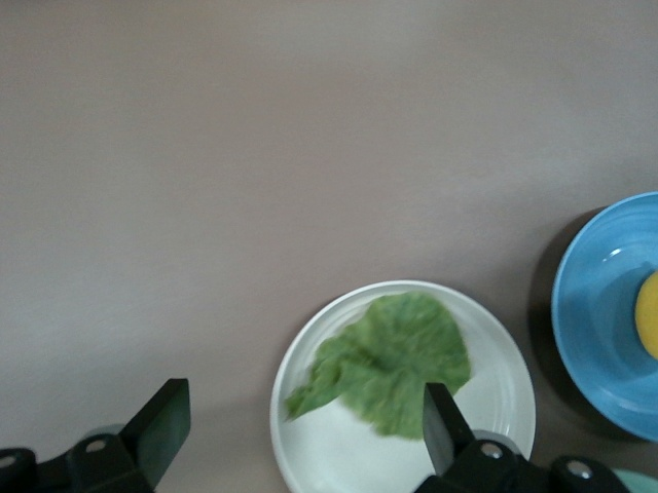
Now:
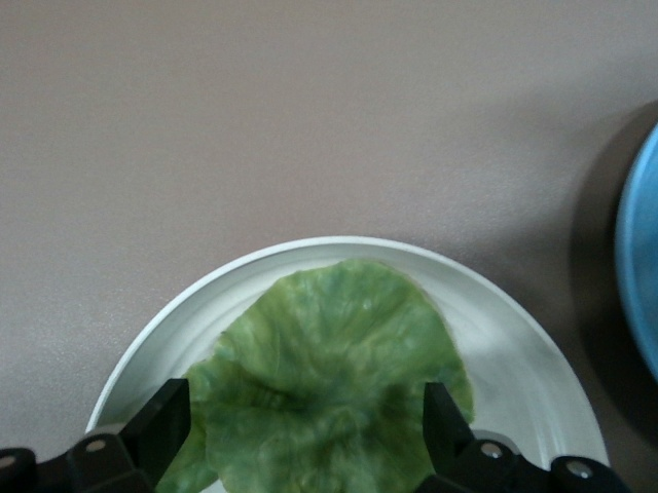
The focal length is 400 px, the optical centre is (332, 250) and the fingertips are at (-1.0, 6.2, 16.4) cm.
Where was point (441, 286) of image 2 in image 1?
[458, 308]
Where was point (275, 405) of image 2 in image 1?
[368, 363]
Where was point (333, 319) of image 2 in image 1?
[401, 322]
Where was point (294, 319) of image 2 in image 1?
[381, 321]
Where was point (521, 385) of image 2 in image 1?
[495, 363]
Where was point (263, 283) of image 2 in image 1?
[365, 301]
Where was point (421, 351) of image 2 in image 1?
[445, 342]
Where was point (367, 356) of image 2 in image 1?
[417, 342]
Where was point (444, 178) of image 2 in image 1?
[463, 247]
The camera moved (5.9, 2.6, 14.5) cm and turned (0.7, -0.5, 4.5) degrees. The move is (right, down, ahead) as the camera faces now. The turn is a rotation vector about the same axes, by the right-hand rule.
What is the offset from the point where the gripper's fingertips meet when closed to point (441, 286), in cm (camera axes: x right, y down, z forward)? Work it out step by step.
In image 1: (458, 308)
Lens distortion: small
Corrected for the turn = (458, 308) rotated by (-0.7, 0.5, -4.5) degrees = (466, 303)
Parallax in x = 466 - 441 = 25 px
Pixels from centre = 466 - 332 = 134 px
Depth = (focal length * move right - pixels from centre * move ahead) / parallax = (400 * 5.9 - 134 * 14.5) / 25 = (2360 - 1943) / 25 = 417 / 25 = 16.7 cm
Right of the camera = (x - centre x) * depth / focal length = (441 - 332) * 16.7 / 400 = 4.6 cm
Down from the camera = (y - centre y) * depth / focal length = (286 - 250) * 16.7 / 400 = 1.5 cm
Offset = (right, down, depth) - fingertips = (4.6, 1.5, 16.7) - (-1.0, 6.2, 16.4) = (5.6, -4.7, 0.3) cm
Would the fingertips close on that exact spot? no
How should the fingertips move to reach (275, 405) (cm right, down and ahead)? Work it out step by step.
In image 1: (368, 363)
Lens distortion: small
Corrected for the turn = (368, 363) rotated by (-0.7, 0.5, -4.5) degrees = (381, 365)
Parallax in x = 381 - 275 = 106 px
Pixels from centre = 381 - 332 = 49 px
Depth = (focal length * move right - pixels from centre * move ahead) / parallax = (400 * 5.9 - 49 * 14.5) / 106 = (2360 - 710.5) / 106 = 1649.5 / 106 = 15.6 cm
Right of the camera = (x - centre x) * depth / focal length = (275 - 332) * 15.6 / 400 = -2.2 cm
Down from the camera = (y - centre y) * depth / focal length = (405 - 250) * 15.6 / 400 = 6.0 cm
Offset = (right, down, depth) - fingertips = (-2.2, 6.0, 15.6) - (-1.0, 6.2, 16.4) = (-1.2, -0.2, -0.8) cm
Would the fingertips close on that exact spot? yes
